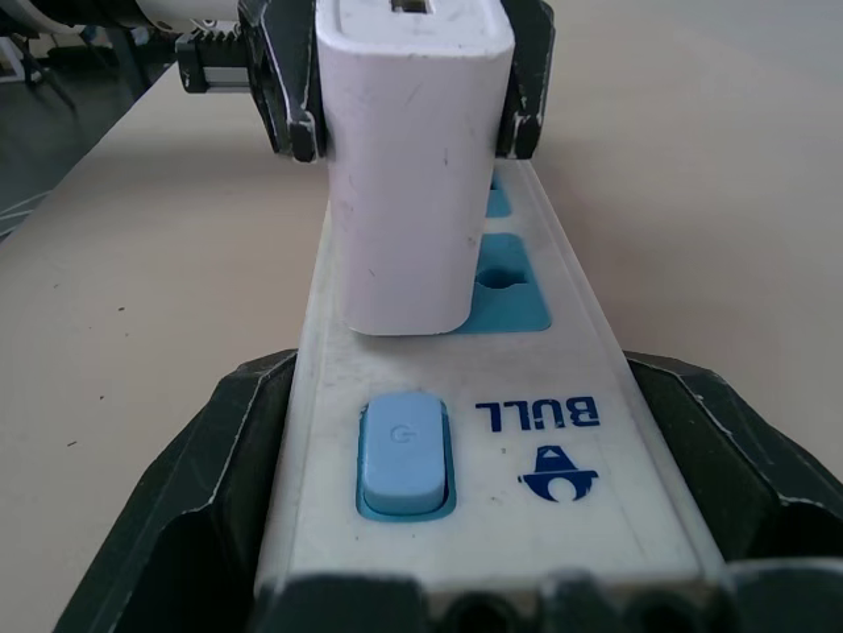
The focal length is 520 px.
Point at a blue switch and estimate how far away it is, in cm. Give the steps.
Location: (405, 452)
Opposite edges: (403, 392), (403, 514)
Size in pixels = 514 - 392 = 122 px
Real size ~ 1.7 cm
Depth = focal length * real size / size in pixels = 520 * 1.7 / 122 = 7.2 cm
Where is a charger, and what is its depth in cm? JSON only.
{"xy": [407, 158], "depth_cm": 7.1}
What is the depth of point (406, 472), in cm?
6.8
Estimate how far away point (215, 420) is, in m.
0.07
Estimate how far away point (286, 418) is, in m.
0.08
